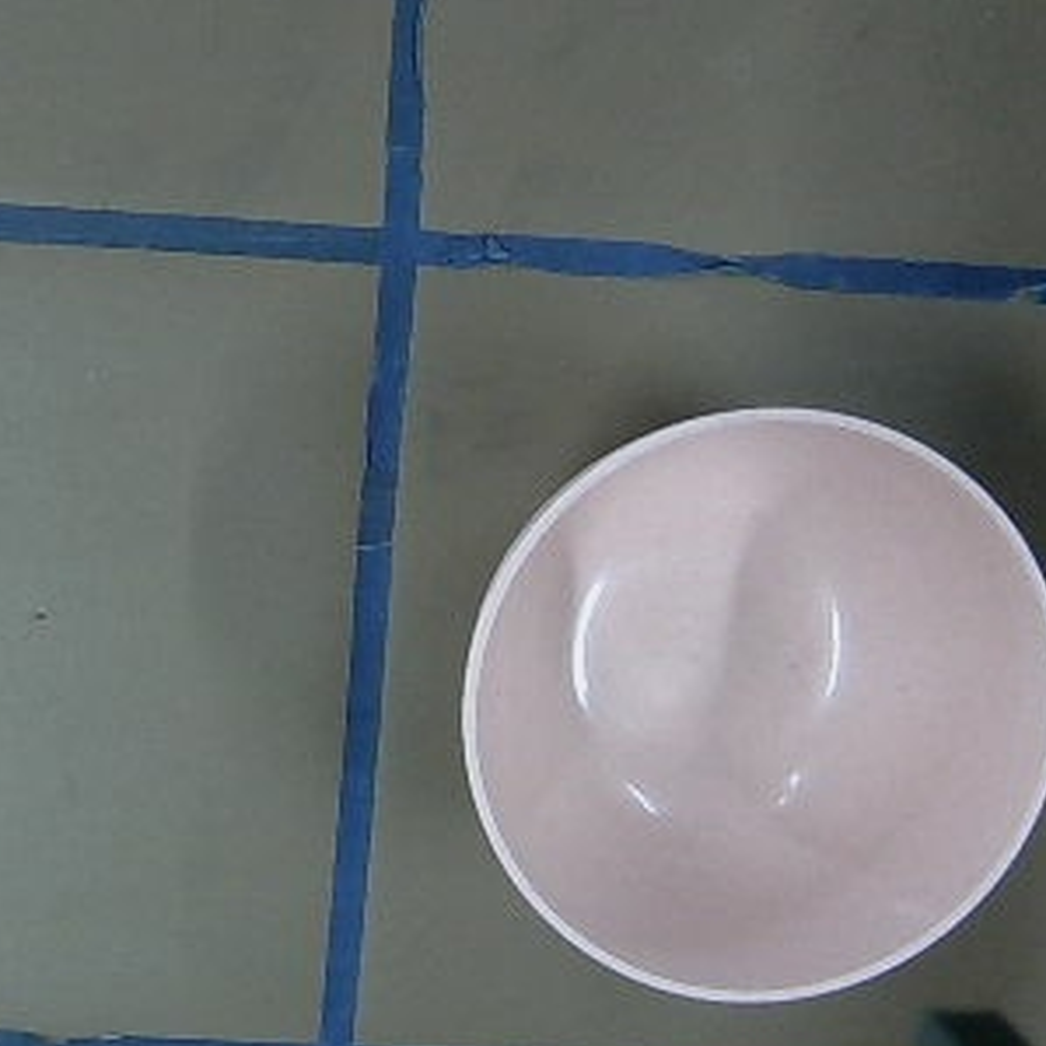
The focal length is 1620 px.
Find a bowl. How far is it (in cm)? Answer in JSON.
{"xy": [771, 697], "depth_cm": 45.9}
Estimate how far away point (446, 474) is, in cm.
45.2
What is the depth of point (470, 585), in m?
0.46
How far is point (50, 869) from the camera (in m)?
0.46
